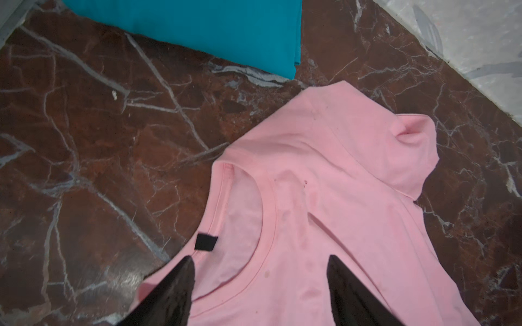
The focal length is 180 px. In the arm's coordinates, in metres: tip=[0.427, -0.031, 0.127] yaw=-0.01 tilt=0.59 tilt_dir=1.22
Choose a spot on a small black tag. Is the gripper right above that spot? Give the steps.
Small black tag: pixel (205, 241)
Spot straight below the gripper: (235, 219)
Offset right in the image ~ -0.032 m
Offset up in the image ~ -0.020 m
Image right, in the arm's axes = (cos(yaw), sin(yaw)) = (cos(-0.01), sin(-0.01)) = (1.000, -0.010)
Image up, in the arm's axes = (-sin(yaw), cos(yaw)) = (0.010, 1.000)
Move = offset right * image right + offset up * image up = -0.032 * (1.000, -0.010) + (-0.020) * (0.010, 1.000) = (-0.032, -0.020) m
Goal = tip + move = (0.427, -0.031) + (-0.032, -0.020) = (0.395, -0.051) m
Length of the move = sqrt((-0.032)**2 + (-0.020)**2) = 0.038 m
Lined up (within 0.02 m)? 0.038 >= 0.02, so no
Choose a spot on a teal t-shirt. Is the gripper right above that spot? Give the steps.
Teal t-shirt: pixel (249, 32)
Spot straight below the gripper: (235, 219)
Offset right in the image ~ 0.010 m
Offset up in the image ~ 0.186 m
Image right, in the arm's axes = (cos(yaw), sin(yaw)) = (cos(-0.01), sin(-0.01)) = (1.000, -0.010)
Image up, in the arm's axes = (-sin(yaw), cos(yaw)) = (0.010, 1.000)
Move = offset right * image right + offset up * image up = 0.010 * (1.000, -0.010) + 0.186 * (0.010, 1.000) = (0.012, 0.186) m
Goal = tip + move = (0.427, -0.031) + (0.012, 0.186) = (0.439, 0.155) m
Length of the move = sqrt(0.012**2 + 0.186**2) = 0.186 m
Lined up (within 0.02 m)? 0.186 >= 0.02, so no
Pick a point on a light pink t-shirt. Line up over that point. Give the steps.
Light pink t-shirt: pixel (316, 184)
Spot straight below the gripper: (235, 219)
Offset right in the image ~ 0.102 m
Offset up in the image ~ 0.036 m
Image right, in the arm's axes = (cos(yaw), sin(yaw)) = (cos(-0.01), sin(-0.01)) = (1.000, -0.010)
Image up, in the arm's axes = (-sin(yaw), cos(yaw)) = (0.010, 1.000)
Move = offset right * image right + offset up * image up = 0.102 * (1.000, -0.010) + 0.036 * (0.010, 1.000) = (0.102, 0.035) m
Goal = tip + move = (0.427, -0.031) + (0.102, 0.035) = (0.529, 0.004) m
Length of the move = sqrt(0.102**2 + 0.035**2) = 0.108 m
Already lined up (within 0.02 m)? 0.108 >= 0.02, so no
